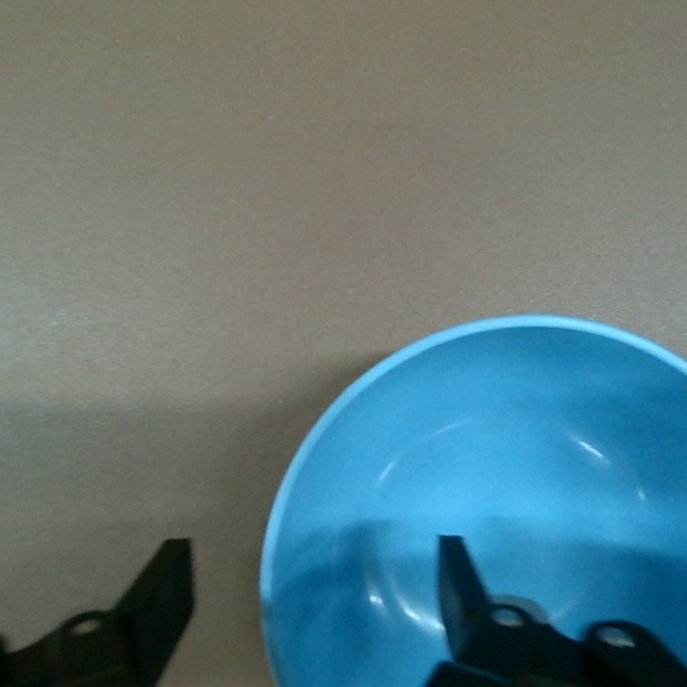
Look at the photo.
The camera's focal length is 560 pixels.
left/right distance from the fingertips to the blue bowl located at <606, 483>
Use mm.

right 91 millimetres

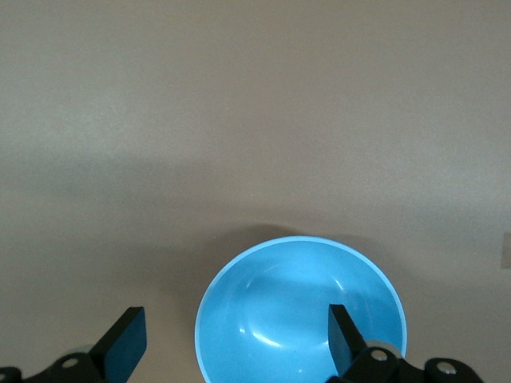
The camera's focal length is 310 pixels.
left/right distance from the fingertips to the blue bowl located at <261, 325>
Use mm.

right 13 millimetres

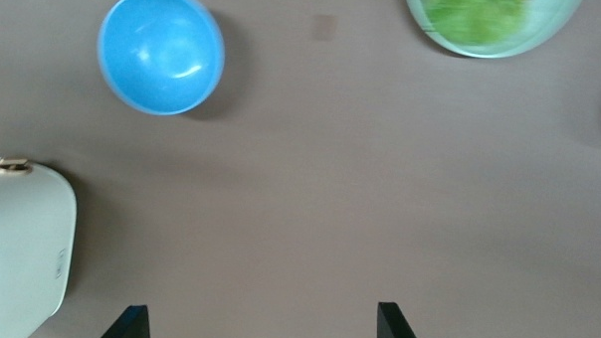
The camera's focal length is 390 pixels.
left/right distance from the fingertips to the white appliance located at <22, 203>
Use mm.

left 284 millimetres

